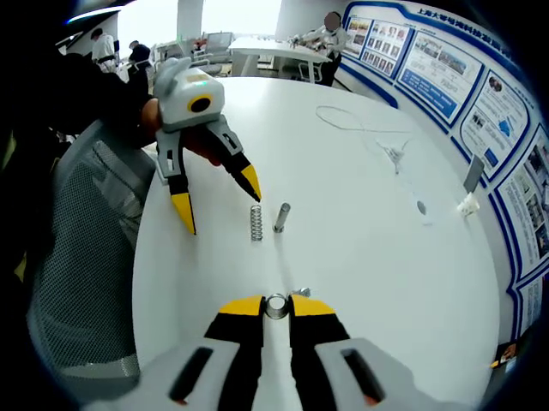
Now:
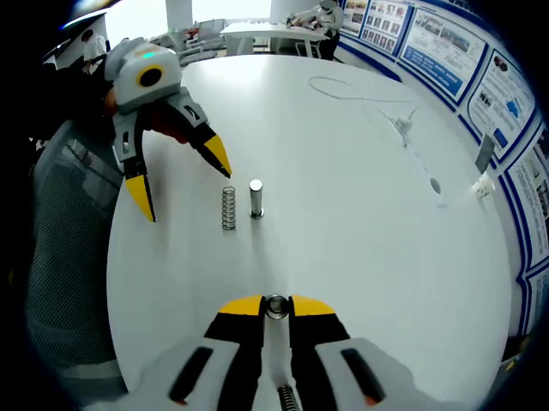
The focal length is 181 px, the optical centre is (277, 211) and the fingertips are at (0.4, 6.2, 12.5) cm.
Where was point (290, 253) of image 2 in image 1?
[305, 261]
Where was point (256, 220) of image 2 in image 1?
[278, 234]
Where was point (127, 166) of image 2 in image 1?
[171, 182]
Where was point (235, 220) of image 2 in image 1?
[262, 233]
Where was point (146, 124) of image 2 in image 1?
[183, 143]
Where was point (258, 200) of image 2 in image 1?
[283, 218]
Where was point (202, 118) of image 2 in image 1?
[238, 147]
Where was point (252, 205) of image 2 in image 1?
[277, 221]
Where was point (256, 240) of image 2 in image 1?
[278, 250]
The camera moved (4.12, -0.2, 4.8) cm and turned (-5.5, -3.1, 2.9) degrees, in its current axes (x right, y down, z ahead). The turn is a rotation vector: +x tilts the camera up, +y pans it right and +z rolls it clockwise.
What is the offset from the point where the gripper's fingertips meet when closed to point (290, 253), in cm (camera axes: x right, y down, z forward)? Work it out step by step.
Same point in image 1: (305, 261)
Lens distortion: too large to triangulate
Depth: about 19.5 cm
Right of the camera = (x - centre x) * depth / focal length = (290 - 277) * 19.5 / 181 = 1.4 cm
Down from the camera = (y - centre y) * depth / focal length = (253 - 211) * 19.5 / 181 = 4.5 cm
Offset = (right, down, depth) - fingertips = (1.4, 4.5, 19.5) - (0.4, 6.2, 12.5) = (1.0, -1.7, 7.0) cm
Would closing now pinch that exact spot? no
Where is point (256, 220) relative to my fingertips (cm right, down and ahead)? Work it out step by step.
Same point in image 1: (278, 234)
Lens distortion: small
Corrected for the turn = (278, 234) rotated by (5.5, 3.1, -2.9) degrees = (288, 216)
Parallax in x = 288 - 256 = 32 px
Pixels from centre = 288 - 277 = 11 px
Depth = (focal length * move right - pixels from centre * move ahead) / parallax = (181 * 4.12 - 11 * 4.8) / 32 = (745.72 - 52.8) / 32 = 692.92 / 32 = 21.7 cm
Right of the camera = (x - centre x) * depth / focal length = (256 - 277) * 21.7 / 181 = -2.5 cm
Down from the camera = (y - centre y) * depth / focal length = (220 - 211) * 21.7 / 181 = 1.1 cm
Offset = (right, down, depth) - fingertips = (-2.5, 1.1, 21.7) - (0.4, 6.2, 12.5) = (-2.9, -5.1, 9.2) cm
Would closing now pinch that exact spot? no
